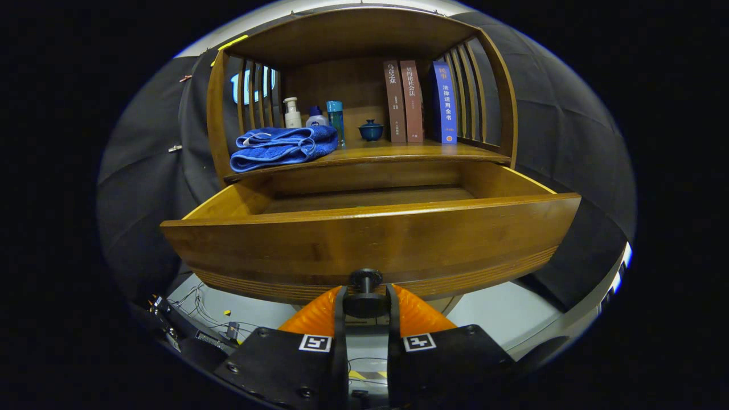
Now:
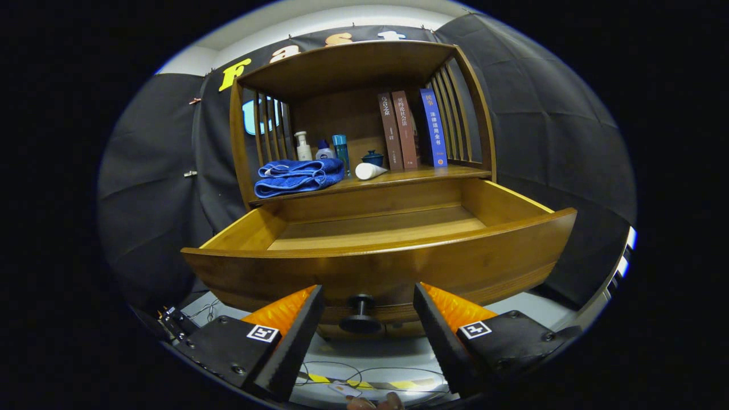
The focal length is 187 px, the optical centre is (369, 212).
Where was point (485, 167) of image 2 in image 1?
[503, 150]
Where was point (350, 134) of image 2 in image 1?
[347, 101]
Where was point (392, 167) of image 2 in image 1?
[394, 139]
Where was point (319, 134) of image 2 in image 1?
[312, 101]
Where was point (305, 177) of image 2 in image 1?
[290, 147]
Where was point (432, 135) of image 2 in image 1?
[443, 110]
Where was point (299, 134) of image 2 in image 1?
[289, 100]
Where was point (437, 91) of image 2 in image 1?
[451, 68]
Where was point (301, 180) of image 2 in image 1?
[285, 150]
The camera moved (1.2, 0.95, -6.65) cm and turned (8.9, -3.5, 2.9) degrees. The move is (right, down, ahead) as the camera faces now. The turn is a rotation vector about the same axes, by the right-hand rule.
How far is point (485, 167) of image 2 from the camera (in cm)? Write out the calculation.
Same point in image 1: (503, 150)
Lens distortion: too large to triangulate
Depth ≈ 33.7 cm
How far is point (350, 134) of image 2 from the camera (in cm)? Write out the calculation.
Same point in image 1: (347, 101)
Lens distortion: too large to triangulate
Depth ≈ 62.5 cm
